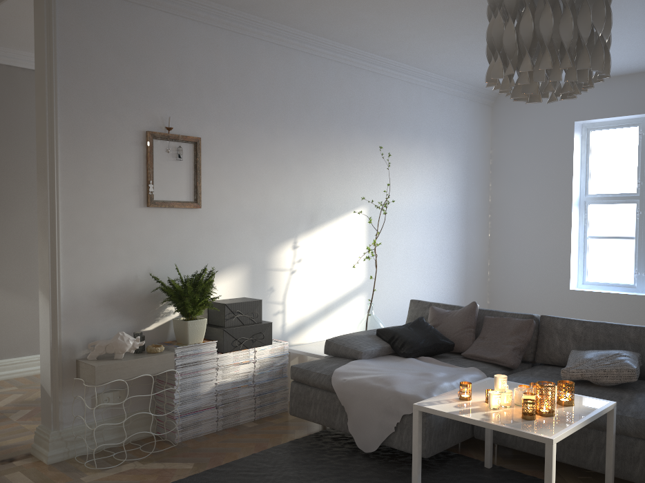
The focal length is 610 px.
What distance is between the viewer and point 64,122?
346cm

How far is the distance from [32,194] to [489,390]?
431 cm

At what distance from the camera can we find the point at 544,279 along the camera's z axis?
21.2ft

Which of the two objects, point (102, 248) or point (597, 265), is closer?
point (102, 248)

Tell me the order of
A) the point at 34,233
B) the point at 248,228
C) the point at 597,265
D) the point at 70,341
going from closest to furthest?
the point at 70,341 < the point at 248,228 < the point at 34,233 < the point at 597,265

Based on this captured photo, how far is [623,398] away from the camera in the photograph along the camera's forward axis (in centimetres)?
315

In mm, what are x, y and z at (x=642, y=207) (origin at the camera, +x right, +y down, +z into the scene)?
(3127, -333, 5959)

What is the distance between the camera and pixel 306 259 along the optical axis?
191 inches

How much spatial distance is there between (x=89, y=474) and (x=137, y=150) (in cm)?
188

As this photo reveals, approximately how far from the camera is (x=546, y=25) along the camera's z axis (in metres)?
1.68

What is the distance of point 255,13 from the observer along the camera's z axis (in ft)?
13.9

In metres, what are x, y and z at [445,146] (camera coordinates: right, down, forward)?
(1.24, -0.96, 6.20)

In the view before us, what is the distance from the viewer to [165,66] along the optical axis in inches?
154

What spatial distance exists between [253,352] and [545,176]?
3.90 m

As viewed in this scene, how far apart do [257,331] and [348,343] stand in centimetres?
62

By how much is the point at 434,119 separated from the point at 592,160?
5.73 feet

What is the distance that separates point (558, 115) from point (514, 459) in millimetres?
4056

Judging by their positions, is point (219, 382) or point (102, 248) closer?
point (102, 248)

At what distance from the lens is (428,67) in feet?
18.5

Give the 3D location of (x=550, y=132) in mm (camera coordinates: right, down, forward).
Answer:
(2372, -1140, 6389)

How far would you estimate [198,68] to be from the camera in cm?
408

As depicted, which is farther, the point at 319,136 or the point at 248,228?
the point at 319,136

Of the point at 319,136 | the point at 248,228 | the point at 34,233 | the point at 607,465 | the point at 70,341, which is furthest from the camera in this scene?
the point at 34,233
